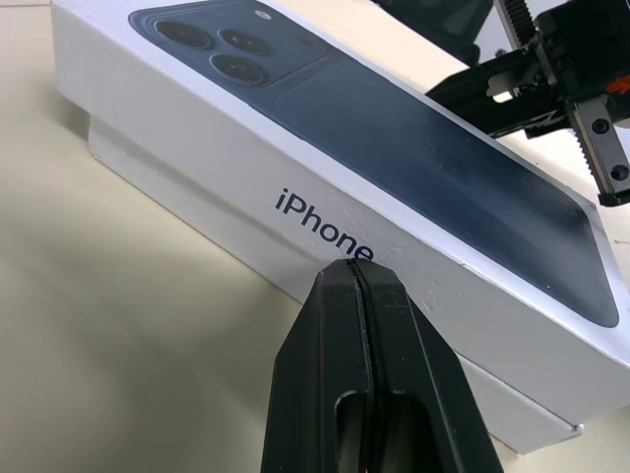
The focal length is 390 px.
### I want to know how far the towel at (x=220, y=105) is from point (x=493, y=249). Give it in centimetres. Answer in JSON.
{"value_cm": null}

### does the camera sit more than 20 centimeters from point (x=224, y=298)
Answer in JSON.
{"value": false}

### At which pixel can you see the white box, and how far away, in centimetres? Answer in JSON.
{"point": [516, 419], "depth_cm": 10.9}

